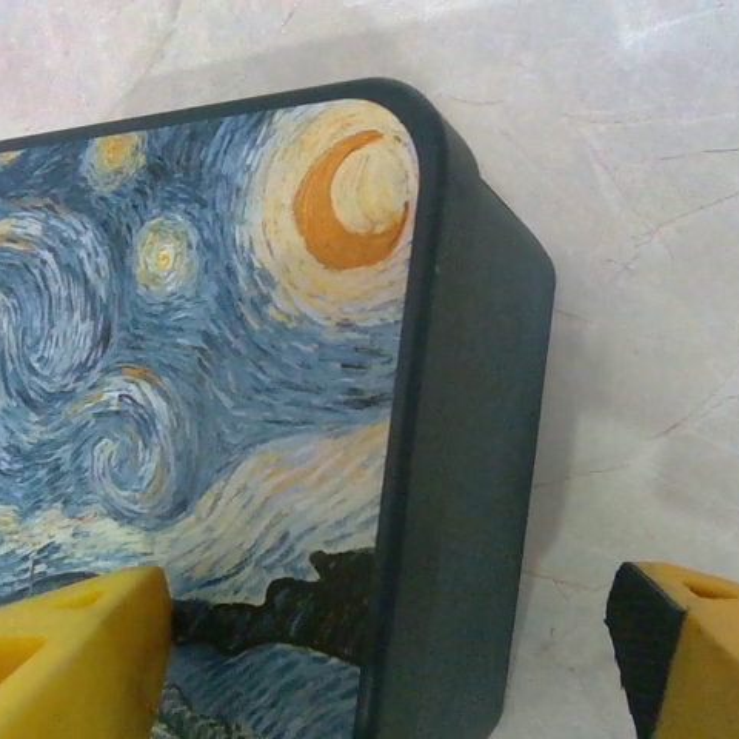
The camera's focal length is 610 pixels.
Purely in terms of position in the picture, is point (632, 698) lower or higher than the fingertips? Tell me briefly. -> Point (632, 698) is lower in the picture.
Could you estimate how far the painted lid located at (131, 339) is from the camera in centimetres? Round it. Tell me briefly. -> It's about 11 cm away.
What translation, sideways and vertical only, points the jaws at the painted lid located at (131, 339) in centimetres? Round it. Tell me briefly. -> Move 5 cm to the left and 3 cm up.
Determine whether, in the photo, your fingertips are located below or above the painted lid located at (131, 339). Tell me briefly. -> In the photo, the fingertips are below the painted lid located at (131, 339).
